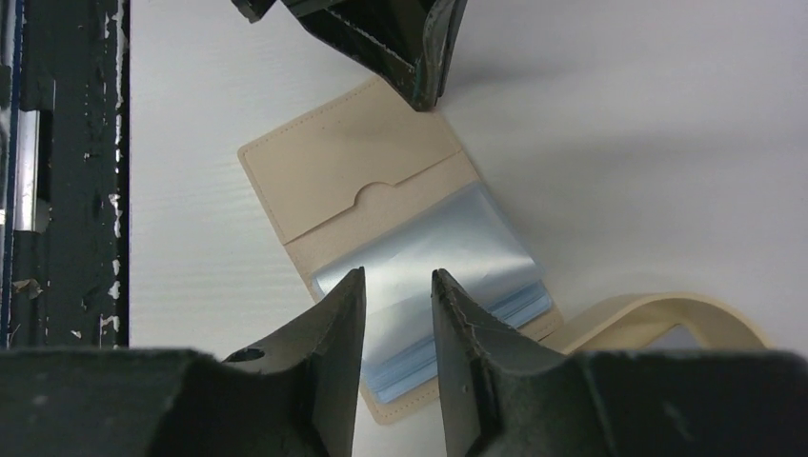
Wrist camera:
- Looking through the camera, which side of the blue pockets @ (458, 238) does the black rail @ (66, 171) sit on, left or right?
- left
- If a laser dot intended for the black rail @ (66, 171) fell on the blue pockets @ (458, 238), would the dot be off to the left or right of where it should be?
- right
- The tan oval tray @ (667, 312) sits toward which compass direction, west or east, if this photo was taken with the camera level and looking north?
- east
